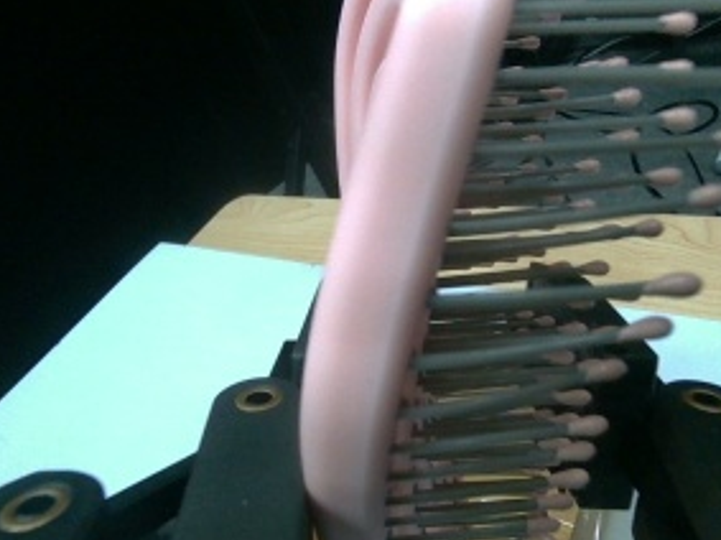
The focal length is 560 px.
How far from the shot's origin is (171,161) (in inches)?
48.48

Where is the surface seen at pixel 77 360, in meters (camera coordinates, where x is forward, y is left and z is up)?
(0.441, 0.219, -0.070)

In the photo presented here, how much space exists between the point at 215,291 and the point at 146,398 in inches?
3.84

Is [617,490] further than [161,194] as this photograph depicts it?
No

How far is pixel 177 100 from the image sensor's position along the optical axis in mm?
1214

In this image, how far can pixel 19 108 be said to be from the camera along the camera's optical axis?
996 millimetres

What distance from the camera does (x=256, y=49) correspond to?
4.170 ft

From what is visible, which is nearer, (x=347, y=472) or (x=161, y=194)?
(x=347, y=472)

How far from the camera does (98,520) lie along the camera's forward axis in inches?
2.24

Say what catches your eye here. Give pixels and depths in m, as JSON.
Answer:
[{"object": "brush", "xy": [403, 233], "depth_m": 0.051}]

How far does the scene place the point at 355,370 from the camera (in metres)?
0.055

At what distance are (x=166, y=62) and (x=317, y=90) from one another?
0.361 metres

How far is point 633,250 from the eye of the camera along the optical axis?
12.55 inches

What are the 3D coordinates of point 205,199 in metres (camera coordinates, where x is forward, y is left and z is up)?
(1.311, 0.358, 0.162)

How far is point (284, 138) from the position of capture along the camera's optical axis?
4.776 feet

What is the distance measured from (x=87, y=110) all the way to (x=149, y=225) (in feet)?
0.830

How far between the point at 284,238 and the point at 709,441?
1.444ft

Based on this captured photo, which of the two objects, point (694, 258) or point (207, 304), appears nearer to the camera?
point (694, 258)
